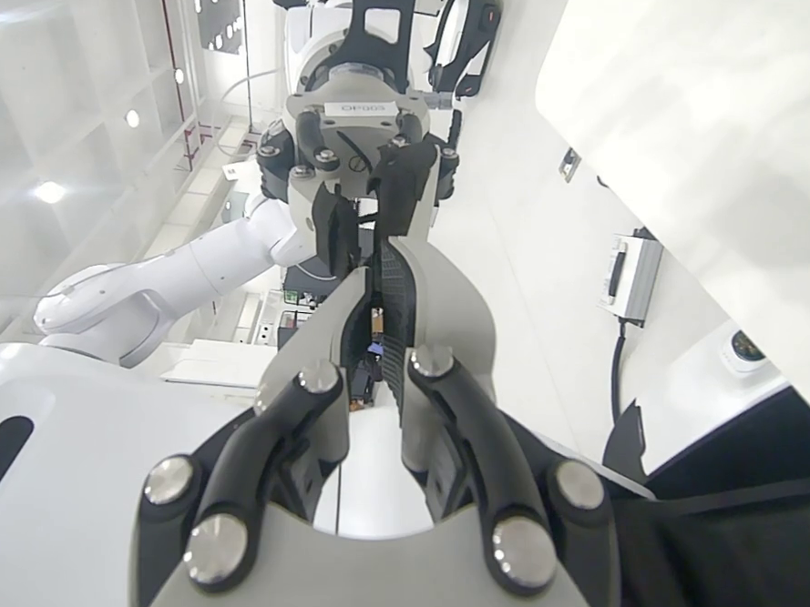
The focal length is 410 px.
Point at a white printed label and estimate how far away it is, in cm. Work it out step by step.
Position in the image: (331, 107)
Edges: (324, 109), (397, 109)
Size in the image = 397 - 324 = 73 px
Real size ≈ 3.6 cm
Distance from the camera = focal length * real size / size in the image = 410 * 3.6 / 73 = 20.2 cm
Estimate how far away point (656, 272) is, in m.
1.182
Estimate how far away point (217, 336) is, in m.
5.946
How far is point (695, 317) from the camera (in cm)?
104.6
